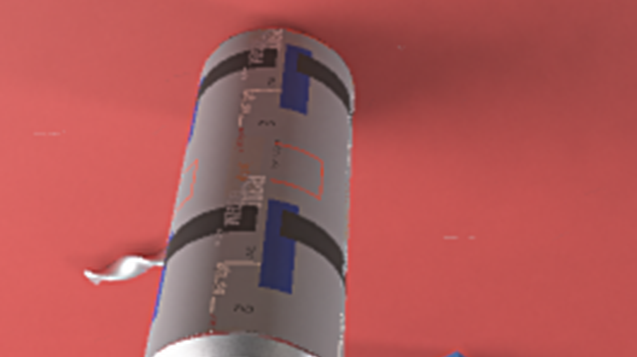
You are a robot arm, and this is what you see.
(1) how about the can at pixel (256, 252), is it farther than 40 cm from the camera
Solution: No.
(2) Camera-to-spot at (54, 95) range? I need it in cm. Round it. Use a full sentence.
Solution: From the lens, the spot at (54, 95) is about 39 cm away.
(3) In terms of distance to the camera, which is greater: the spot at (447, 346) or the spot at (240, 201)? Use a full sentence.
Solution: Ranking the spot at (447, 346) and the spot at (240, 201) by depth, the farther comes out as the spot at (447, 346).
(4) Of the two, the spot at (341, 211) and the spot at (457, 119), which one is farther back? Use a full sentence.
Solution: From the camera's viewpoint, the farther of the spot at (341, 211) and the spot at (457, 119) is the spot at (457, 119).
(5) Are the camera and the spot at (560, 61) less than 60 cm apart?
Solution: Yes.
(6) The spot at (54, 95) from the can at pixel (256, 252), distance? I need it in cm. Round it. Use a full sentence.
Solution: The straight-line distance between the spot at (54, 95) and the can at pixel (256, 252) is 14 cm.
